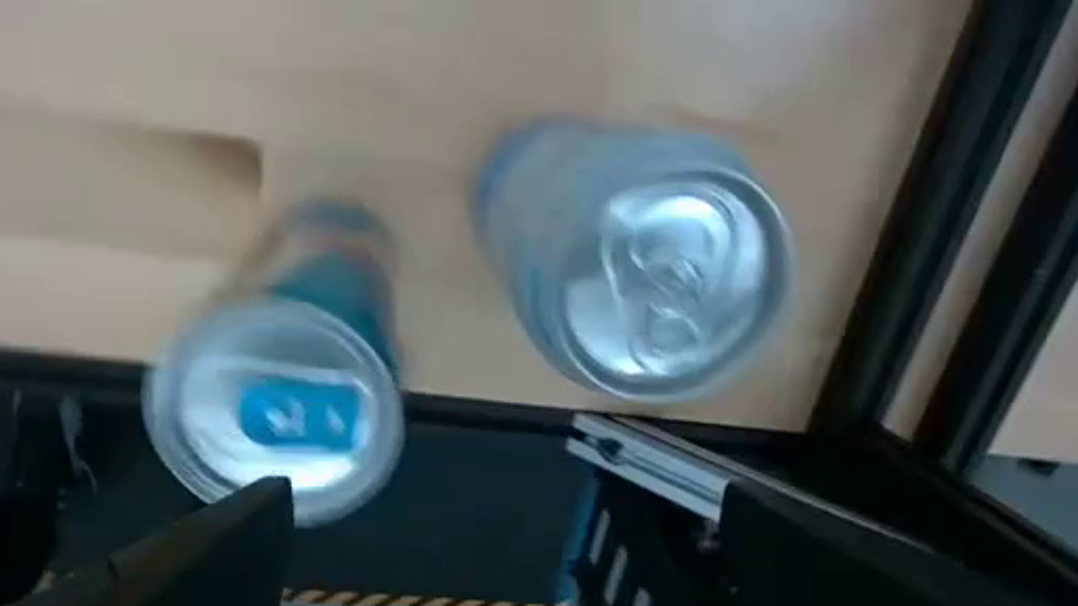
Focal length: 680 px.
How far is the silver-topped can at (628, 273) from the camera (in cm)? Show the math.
Physical span ≈ 6.2 cm
Endpoints: (615, 396), (644, 131)
Span in pixels = √((644 - 615)² + (396 - 131)²) = 267 px
Distance = focal length · physical span / span in pixels = 680 · 6.2 / 267 = 15.8 cm
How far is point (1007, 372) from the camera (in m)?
0.307
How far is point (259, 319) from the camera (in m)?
0.139
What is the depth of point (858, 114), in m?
0.267
